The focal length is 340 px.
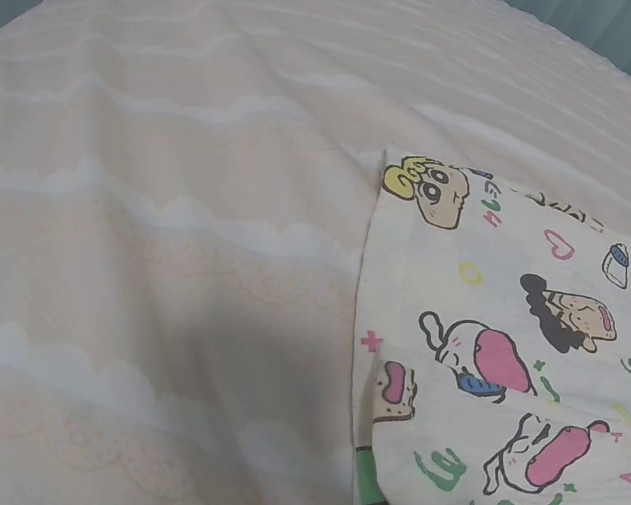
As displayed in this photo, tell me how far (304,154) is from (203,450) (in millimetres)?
140

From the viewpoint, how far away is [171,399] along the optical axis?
10.1 centimetres

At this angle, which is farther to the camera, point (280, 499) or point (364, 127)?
point (364, 127)

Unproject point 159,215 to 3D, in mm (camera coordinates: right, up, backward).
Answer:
(-66, 18, -149)

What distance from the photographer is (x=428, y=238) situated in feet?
0.48

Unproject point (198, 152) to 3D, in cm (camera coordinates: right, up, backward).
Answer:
(-5.9, 5.0, -17.6)

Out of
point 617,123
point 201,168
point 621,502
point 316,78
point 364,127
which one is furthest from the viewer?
point 617,123

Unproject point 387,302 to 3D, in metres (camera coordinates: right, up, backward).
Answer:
(0.027, -0.018, -0.126)

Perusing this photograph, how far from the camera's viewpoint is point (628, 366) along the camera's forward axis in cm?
11.7

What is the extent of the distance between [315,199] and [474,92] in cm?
22.1

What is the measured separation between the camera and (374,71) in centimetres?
26.5

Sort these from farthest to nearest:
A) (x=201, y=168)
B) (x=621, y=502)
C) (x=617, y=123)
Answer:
(x=617, y=123)
(x=201, y=168)
(x=621, y=502)

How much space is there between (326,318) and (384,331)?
2.1 cm

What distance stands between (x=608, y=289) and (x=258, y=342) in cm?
19.2

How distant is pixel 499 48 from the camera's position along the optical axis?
0.42 metres

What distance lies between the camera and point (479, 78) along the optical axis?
1.016 feet

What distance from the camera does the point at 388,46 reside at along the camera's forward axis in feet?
1.02

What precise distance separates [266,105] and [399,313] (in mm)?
151

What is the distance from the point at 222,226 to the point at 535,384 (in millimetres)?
143

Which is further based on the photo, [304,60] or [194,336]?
[304,60]

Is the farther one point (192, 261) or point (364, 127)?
point (364, 127)

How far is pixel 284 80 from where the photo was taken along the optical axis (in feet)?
0.76

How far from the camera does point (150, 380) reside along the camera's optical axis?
0.10m
